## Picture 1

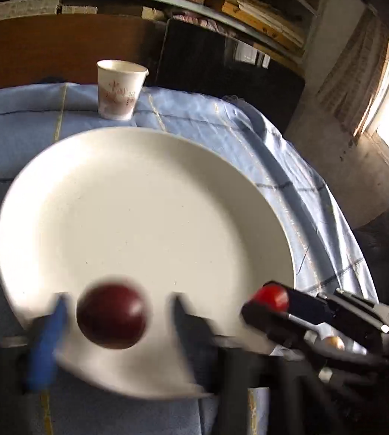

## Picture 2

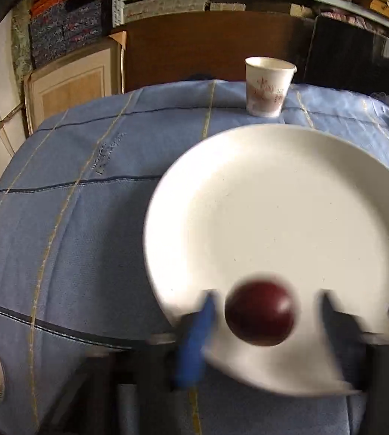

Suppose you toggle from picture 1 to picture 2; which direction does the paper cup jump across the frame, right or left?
right
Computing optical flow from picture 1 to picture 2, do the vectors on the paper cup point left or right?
right
